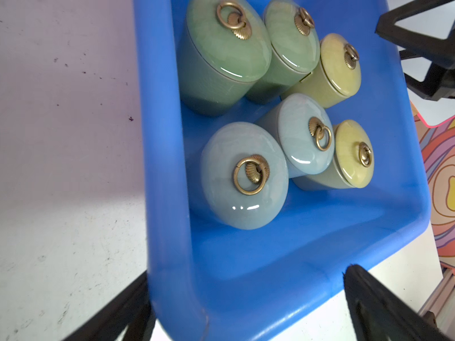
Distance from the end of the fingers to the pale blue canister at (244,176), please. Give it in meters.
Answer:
0.061
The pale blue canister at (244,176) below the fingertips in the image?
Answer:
no
